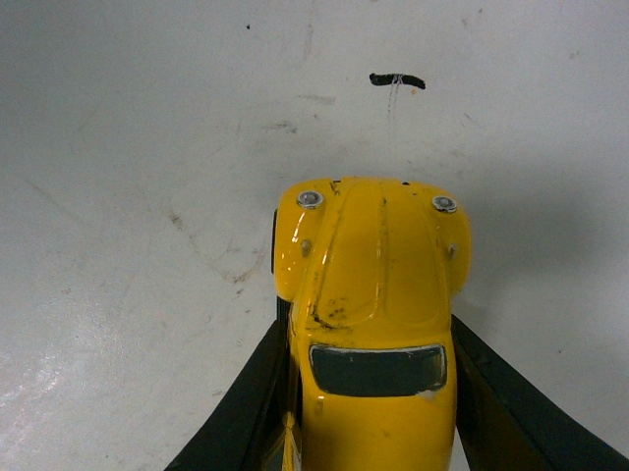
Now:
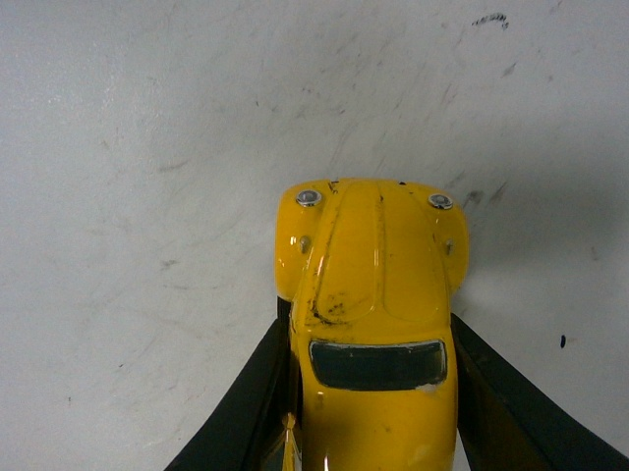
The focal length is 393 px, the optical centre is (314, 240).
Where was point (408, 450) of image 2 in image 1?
moved
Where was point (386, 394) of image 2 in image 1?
moved
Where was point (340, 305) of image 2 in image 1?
moved
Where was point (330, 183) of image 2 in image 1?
moved
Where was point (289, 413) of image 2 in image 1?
on the gripper
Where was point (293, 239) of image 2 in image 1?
moved
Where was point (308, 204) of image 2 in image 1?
moved
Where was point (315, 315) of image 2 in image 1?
moved
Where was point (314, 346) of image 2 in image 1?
moved
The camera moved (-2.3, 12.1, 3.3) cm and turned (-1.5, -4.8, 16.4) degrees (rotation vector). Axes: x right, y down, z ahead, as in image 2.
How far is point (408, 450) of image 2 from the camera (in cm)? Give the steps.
Same point in image 1: it moved, so can't triangulate
Depth ≈ 7.2 cm
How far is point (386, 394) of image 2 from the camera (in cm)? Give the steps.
Same point in image 1: it moved, so can't triangulate
Depth ≈ 7.3 cm
